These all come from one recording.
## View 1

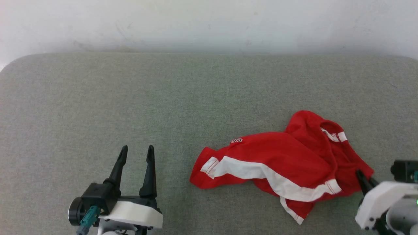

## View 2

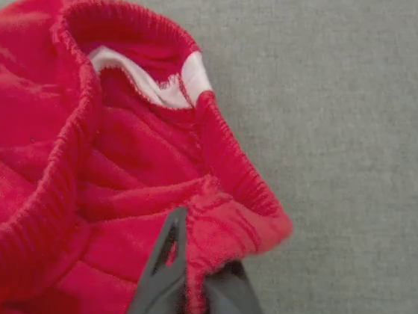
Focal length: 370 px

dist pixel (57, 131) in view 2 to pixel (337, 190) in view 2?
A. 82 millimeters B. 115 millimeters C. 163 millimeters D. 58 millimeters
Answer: B
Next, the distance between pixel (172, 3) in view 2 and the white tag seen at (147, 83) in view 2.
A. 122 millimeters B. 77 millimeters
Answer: B
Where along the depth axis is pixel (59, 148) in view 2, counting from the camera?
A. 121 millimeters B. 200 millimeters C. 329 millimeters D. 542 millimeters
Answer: A
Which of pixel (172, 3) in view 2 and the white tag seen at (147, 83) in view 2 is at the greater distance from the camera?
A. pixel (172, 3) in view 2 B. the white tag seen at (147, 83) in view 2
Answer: A
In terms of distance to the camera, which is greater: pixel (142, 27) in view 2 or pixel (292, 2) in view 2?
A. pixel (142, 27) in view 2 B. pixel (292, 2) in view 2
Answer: B
